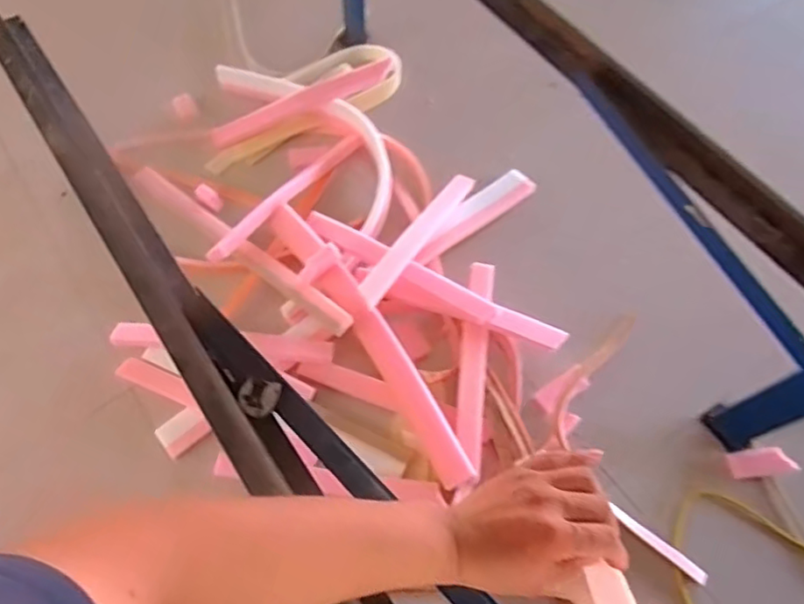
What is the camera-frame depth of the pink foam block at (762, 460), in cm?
130.0
